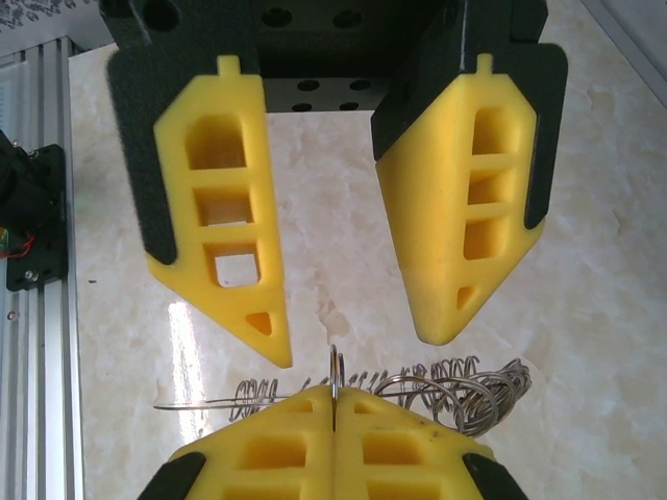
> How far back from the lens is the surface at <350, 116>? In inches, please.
approx. 20.1 in
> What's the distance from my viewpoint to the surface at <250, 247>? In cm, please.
approx. 8.5 cm
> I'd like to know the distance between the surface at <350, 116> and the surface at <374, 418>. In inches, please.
approx. 18.9 in
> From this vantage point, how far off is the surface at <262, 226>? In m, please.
approx. 0.081 m
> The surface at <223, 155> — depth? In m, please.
approx. 0.085 m
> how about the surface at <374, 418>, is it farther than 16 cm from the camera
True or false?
false
